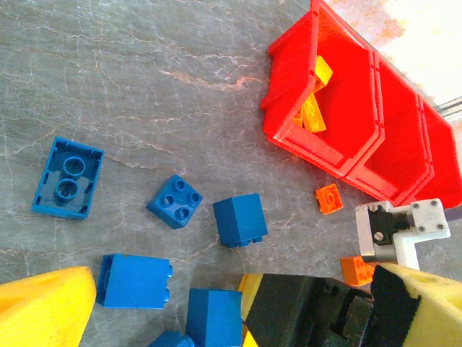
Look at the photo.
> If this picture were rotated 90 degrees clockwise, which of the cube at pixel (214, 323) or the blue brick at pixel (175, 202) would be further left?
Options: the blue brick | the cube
the cube
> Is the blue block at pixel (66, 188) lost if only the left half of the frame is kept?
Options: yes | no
no
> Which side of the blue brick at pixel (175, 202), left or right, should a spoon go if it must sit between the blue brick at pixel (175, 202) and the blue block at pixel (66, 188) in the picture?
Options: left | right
left
